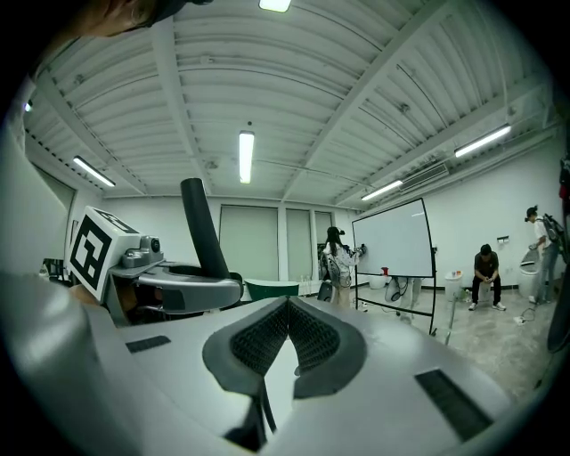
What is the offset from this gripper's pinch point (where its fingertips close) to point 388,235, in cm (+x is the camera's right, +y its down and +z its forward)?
(170.9, 9.9, 181.7)

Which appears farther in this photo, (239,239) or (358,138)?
(239,239)

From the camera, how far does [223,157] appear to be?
8.731 feet

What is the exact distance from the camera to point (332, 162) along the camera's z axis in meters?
2.89

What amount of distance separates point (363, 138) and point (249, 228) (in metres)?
3.63

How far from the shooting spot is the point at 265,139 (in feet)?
7.61

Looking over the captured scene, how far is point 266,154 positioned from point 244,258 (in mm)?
2807

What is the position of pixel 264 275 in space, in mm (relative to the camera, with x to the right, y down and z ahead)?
(-648, 1434, 3757)

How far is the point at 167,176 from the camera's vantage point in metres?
2.99

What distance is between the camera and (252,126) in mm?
2021

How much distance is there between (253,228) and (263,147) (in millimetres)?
2278

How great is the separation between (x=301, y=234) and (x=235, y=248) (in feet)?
6.75

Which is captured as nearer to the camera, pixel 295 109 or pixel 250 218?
pixel 295 109

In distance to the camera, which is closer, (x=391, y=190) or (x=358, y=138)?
(x=358, y=138)

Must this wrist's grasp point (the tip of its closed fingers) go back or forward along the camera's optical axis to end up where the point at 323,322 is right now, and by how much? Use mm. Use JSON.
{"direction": "back", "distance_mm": 39}

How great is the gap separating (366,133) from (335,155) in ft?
2.64

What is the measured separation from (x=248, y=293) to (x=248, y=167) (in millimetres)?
3206

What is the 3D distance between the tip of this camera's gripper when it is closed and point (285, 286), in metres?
3.23

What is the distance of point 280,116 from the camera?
1870 mm

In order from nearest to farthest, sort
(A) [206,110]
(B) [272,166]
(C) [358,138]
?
(A) [206,110], (C) [358,138], (B) [272,166]

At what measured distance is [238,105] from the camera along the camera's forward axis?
1.62 m

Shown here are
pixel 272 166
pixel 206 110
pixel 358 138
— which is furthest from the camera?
pixel 272 166

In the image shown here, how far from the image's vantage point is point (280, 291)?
2.96 m

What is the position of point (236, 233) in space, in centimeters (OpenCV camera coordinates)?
(-146.6, 21.7, 381.5)

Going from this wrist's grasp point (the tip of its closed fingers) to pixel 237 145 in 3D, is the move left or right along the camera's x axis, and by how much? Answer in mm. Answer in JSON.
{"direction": "left", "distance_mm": 984}

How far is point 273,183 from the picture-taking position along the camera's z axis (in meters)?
3.67

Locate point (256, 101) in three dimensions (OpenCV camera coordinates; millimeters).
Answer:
(-451, -1911, 1605)
